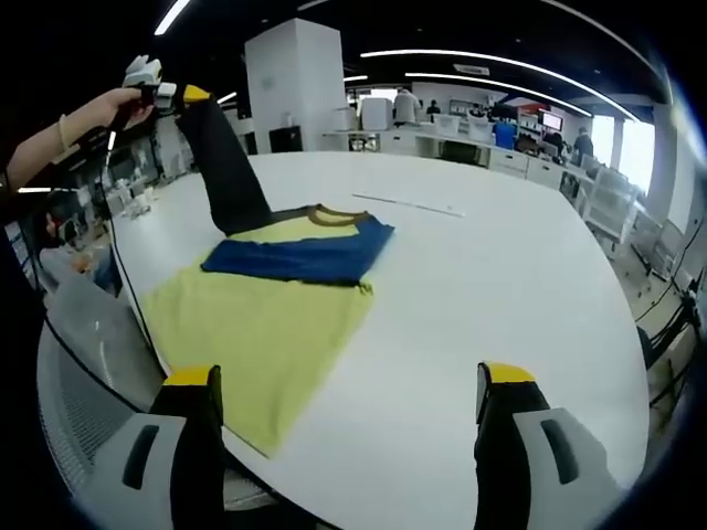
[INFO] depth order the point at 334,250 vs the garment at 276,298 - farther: the point at 334,250
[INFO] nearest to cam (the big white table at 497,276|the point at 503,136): the big white table at 497,276
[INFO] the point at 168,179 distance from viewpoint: 4263 millimetres
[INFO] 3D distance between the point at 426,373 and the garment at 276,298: 215 millimetres
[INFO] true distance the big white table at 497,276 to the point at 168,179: 6547 millimetres
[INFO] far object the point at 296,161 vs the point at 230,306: the point at 296,161
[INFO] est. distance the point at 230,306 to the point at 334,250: 187 millimetres
